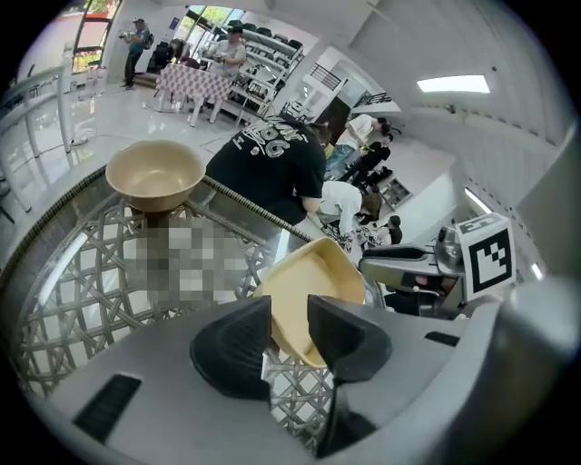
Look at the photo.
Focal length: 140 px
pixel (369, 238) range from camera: 198.5 cm.
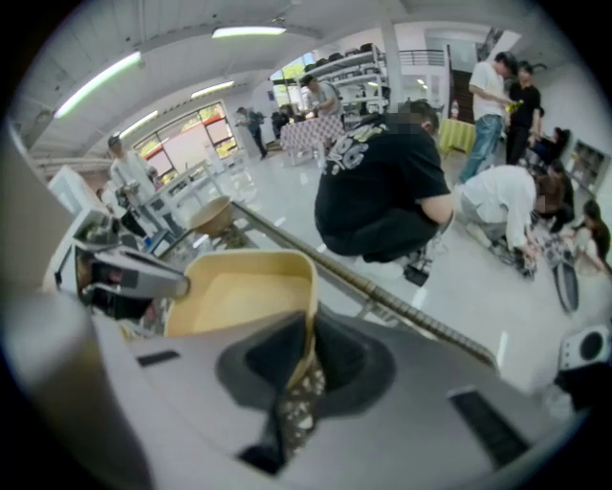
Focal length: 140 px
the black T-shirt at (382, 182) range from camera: 42.3 cm.
